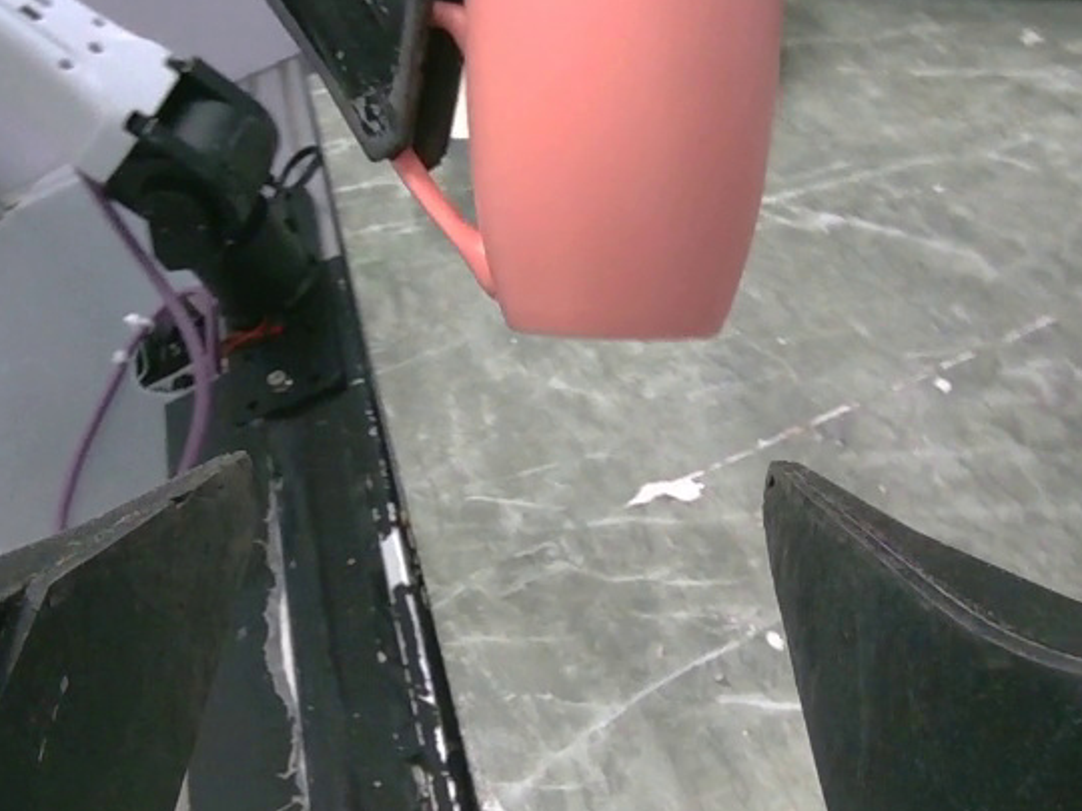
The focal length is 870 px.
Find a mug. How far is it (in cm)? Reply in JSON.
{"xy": [614, 25], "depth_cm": 19.0}
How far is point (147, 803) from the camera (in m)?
0.11
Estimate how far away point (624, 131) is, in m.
0.20
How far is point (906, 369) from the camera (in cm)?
40.3
